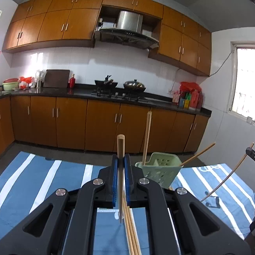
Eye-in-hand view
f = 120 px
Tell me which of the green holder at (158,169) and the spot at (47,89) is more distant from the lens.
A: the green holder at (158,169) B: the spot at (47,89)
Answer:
B
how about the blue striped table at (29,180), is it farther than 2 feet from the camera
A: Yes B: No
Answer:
B
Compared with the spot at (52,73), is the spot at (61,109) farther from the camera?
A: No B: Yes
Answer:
A
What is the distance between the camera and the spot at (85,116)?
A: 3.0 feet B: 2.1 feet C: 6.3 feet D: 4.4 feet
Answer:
D
